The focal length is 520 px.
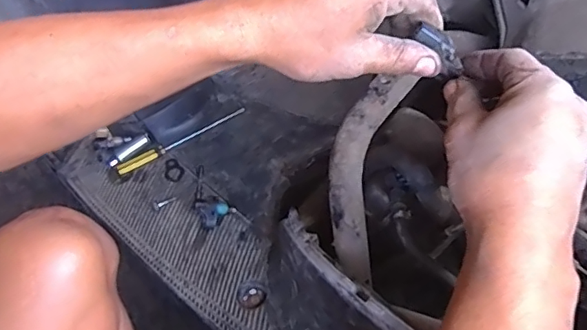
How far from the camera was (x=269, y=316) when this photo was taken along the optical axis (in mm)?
498

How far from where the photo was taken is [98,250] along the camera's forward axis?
413 millimetres

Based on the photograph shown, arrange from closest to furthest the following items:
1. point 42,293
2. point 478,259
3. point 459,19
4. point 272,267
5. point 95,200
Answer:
point 478,259, point 42,293, point 459,19, point 272,267, point 95,200

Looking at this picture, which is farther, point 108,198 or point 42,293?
point 108,198

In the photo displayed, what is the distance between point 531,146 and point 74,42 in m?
0.266

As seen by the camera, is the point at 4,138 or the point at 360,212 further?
the point at 360,212

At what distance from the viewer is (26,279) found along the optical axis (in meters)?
0.379

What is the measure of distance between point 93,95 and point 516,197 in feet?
0.809

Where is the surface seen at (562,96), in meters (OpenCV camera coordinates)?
(0.142, -0.037, 0.282)

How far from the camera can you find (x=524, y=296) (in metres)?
0.245

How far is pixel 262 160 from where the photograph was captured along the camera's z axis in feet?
2.143

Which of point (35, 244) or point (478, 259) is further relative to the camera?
point (35, 244)

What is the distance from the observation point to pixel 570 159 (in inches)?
11.06

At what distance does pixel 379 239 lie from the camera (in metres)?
0.436

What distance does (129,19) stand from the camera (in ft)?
1.021

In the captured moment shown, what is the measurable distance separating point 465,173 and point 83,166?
1.756 ft

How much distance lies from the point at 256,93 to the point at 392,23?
39.6cm

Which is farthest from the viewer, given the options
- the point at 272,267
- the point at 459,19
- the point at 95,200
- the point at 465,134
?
the point at 95,200

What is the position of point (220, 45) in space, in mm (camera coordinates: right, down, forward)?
(-45, -73, 312)

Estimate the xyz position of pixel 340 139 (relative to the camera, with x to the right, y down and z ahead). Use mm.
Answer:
(35, -19, 391)

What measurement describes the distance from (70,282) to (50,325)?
3.4 centimetres

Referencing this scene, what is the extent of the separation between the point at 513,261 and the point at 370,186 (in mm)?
182

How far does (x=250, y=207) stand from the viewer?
605 mm
